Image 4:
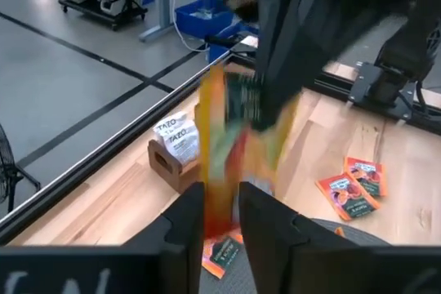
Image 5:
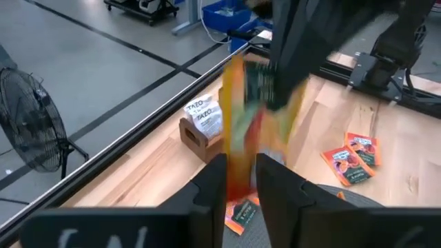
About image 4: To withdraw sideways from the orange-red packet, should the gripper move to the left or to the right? Left
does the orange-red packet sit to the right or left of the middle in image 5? Right
